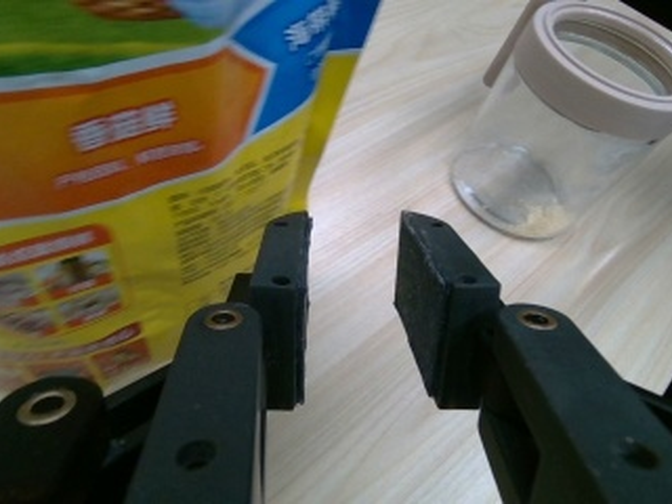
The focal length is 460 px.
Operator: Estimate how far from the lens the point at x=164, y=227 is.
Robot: roughly 109 millimetres
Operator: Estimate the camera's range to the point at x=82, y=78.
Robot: roughly 76 millimetres
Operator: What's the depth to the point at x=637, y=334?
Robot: roughly 238 millimetres
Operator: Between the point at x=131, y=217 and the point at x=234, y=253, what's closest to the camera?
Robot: the point at x=131, y=217
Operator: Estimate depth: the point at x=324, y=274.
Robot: roughly 218 millimetres
